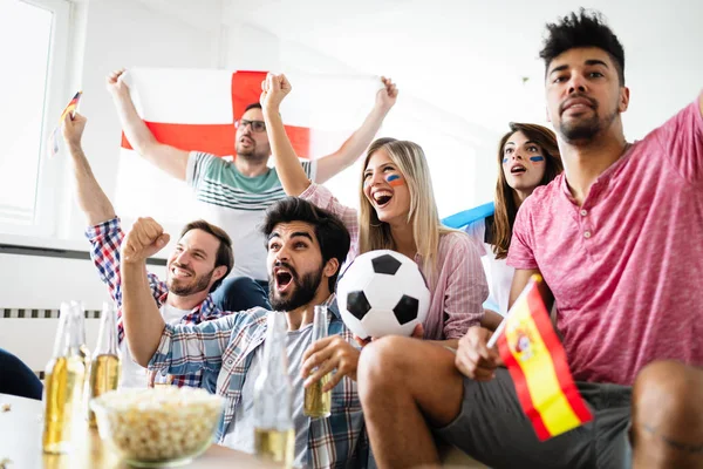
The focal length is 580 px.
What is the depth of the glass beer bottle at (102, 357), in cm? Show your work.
Opposite edges: (105, 302), (95, 426)
True span ≈ 24.7 cm
Span in pixels = √((105 − 95)² + (426 − 302)²) = 124 px
Depth = focal length × true span / span in pixels = 580 × 24.7 / 124 = 115.5 cm
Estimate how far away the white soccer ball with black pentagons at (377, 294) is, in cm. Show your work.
Opposite edges: (336, 294), (429, 294)
True span ≈ 25.3 cm
Span in pixels = 429 − 336 = 93 px
Depth = focal length × true span / span in pixels = 580 × 25.3 / 93 = 157.8 cm
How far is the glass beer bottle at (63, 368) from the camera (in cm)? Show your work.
Opposite edges: (66, 302), (62, 453)
True span ≈ 27.7 cm
Span in pixels = √((66 − 62)² + (453 − 302)²) = 151 px
Depth = focal length × true span / span in pixels = 580 × 27.7 / 151 = 106.4 cm
